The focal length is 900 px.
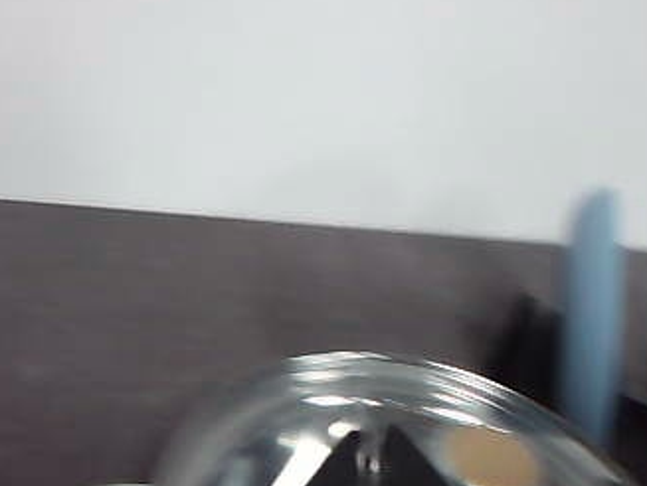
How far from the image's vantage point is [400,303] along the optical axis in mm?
775

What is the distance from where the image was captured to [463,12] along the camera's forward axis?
75.7 centimetres

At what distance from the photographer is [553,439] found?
462 mm

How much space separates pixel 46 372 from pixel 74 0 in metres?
0.274

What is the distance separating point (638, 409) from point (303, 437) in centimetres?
37.7

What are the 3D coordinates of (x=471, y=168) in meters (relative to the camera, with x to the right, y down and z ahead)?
(0.144, -0.072, 0.863)

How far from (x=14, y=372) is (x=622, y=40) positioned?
0.585 m

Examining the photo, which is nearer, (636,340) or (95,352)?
(95,352)

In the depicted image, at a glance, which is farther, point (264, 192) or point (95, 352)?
point (264, 192)

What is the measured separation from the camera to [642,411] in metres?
0.708

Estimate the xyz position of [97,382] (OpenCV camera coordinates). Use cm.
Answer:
(-14.9, 9.3, 61.0)

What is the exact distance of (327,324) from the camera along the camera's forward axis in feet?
2.372

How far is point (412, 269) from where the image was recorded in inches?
32.63

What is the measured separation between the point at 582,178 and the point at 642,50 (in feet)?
0.474

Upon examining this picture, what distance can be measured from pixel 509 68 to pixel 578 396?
1.177ft

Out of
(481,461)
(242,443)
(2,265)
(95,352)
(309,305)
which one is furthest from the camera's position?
(309,305)

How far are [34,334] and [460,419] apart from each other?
12.44 inches

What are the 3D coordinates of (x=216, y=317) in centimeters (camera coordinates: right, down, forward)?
(-8.1, 5.7, 69.5)

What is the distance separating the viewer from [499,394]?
475mm

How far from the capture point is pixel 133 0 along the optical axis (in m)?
0.690

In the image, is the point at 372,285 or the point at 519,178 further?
the point at 519,178

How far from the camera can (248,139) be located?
2.577 ft

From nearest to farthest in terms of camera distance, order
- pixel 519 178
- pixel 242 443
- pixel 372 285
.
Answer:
pixel 242 443 < pixel 372 285 < pixel 519 178
